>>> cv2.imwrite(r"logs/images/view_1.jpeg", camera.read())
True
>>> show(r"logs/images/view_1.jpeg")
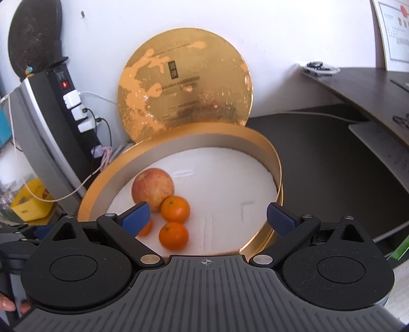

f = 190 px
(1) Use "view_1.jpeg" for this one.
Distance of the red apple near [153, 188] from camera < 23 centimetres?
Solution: No
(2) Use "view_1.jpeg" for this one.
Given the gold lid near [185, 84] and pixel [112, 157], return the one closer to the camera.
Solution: gold lid near [185, 84]
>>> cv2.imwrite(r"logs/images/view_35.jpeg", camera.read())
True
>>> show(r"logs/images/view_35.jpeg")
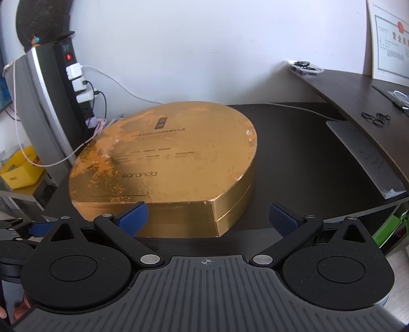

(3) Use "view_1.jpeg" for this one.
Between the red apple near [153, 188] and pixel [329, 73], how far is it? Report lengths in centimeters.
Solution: 48.6
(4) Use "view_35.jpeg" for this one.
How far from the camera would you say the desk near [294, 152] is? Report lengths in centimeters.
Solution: 39.2
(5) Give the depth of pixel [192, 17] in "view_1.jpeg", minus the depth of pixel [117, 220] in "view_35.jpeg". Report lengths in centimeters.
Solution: 31.9
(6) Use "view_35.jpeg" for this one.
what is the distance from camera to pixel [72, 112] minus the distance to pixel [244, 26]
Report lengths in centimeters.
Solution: 8.8
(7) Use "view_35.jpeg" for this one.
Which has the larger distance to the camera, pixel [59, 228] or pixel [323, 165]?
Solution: pixel [323, 165]
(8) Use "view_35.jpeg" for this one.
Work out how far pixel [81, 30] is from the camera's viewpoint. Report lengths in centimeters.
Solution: 45.0
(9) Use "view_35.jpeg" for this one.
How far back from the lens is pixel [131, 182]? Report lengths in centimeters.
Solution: 26.3
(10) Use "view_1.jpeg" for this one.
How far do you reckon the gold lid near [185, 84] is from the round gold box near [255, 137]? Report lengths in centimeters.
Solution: 23.5
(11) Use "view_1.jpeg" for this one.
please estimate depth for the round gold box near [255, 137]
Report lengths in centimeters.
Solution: 33.8
